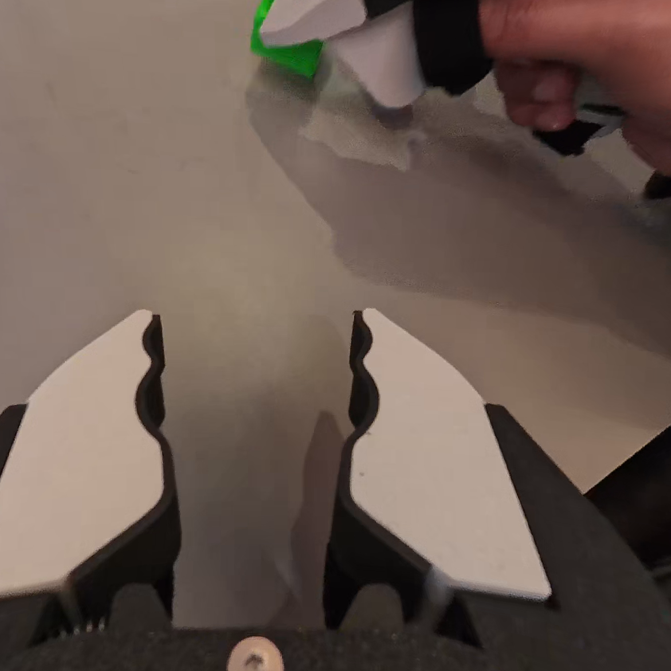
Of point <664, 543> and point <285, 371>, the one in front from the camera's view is point <285, 371>.
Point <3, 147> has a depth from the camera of 18 centimetres.
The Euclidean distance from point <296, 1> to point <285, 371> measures 14 centimetres.
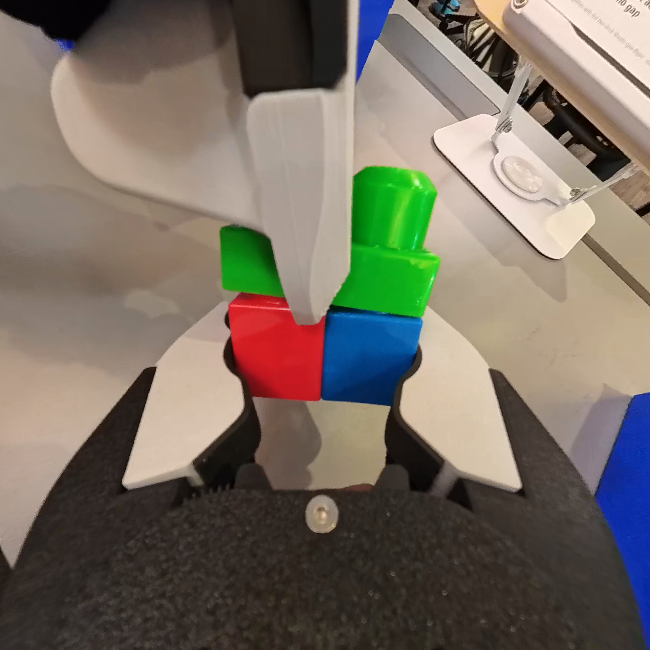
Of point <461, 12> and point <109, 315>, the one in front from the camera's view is point <109, 315>.
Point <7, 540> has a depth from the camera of 13 centimetres.
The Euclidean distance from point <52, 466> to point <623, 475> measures 39 centimetres.
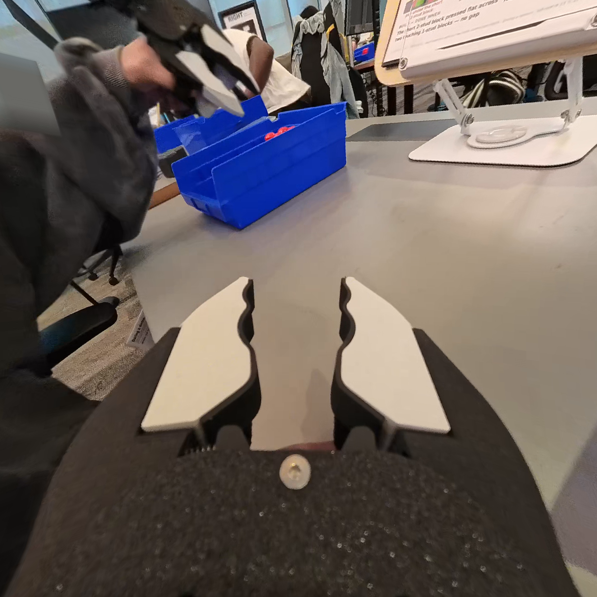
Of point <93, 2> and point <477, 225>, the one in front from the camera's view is point <477, 225>.
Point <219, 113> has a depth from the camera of 84 centimetres.
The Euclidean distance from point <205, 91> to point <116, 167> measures 17 centimetres.
